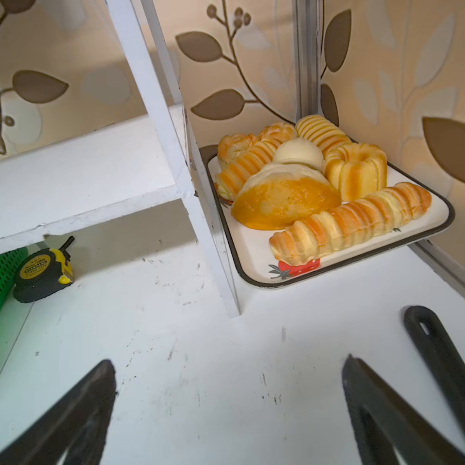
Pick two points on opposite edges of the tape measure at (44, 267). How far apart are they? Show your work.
Physical size ≈ 6.8 cm
Edge pixels: (37, 251), (55, 292)
Size in pixels = sqrt((55 - 37)^2 + (292 - 251)^2) = 45 px
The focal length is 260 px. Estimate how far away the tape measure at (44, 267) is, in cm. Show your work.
Distance from the camera = focal length * physical size / size in pixels = 260 * 6.8 / 45 = 39.3 cm
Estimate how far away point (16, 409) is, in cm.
26.3
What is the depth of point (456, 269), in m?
0.297
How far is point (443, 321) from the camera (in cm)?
23.5
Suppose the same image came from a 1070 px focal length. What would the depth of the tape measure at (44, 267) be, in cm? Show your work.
Distance from the camera = focal length * physical size / size in pixels = 1070 * 6.8 / 45 = 161.7 cm
